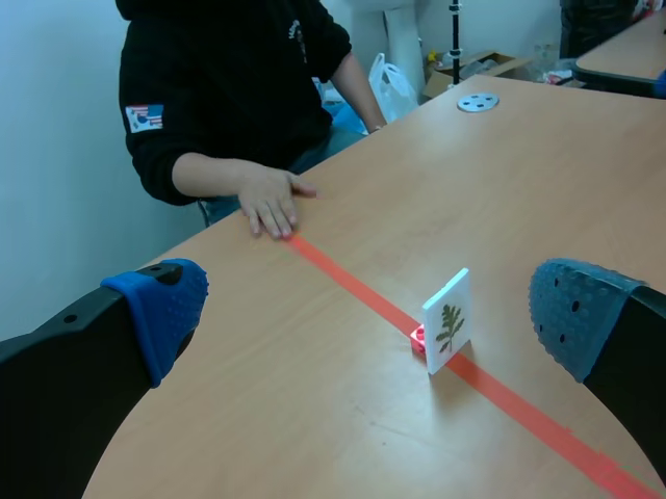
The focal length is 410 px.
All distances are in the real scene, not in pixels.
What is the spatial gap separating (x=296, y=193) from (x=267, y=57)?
0.382m

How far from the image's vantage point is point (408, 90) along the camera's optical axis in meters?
2.077

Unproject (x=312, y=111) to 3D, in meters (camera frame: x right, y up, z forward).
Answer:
(-0.059, 0.367, 1.020)

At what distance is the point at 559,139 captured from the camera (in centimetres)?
62.0

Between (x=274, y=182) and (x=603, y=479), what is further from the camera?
(x=274, y=182)

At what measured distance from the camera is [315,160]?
104.3 cm

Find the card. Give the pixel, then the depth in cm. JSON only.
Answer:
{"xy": [447, 323], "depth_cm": 35.6}

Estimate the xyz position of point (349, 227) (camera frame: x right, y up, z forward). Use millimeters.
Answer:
(18, 44, 571)

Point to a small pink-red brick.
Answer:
[418,339]

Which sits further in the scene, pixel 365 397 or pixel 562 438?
pixel 365 397

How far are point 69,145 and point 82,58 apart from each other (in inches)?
6.95

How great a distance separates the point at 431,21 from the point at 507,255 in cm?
247.4

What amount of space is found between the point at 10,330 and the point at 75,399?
100.9 cm

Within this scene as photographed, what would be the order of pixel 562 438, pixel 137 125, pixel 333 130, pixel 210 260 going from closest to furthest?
pixel 562 438, pixel 210 260, pixel 137 125, pixel 333 130

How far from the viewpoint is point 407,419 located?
34.9 cm

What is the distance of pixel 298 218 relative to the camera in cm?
61.5

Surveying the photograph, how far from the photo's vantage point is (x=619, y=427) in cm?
30.8

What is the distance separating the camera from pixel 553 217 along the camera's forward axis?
49.5 cm

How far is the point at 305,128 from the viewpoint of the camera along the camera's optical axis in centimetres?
100.4
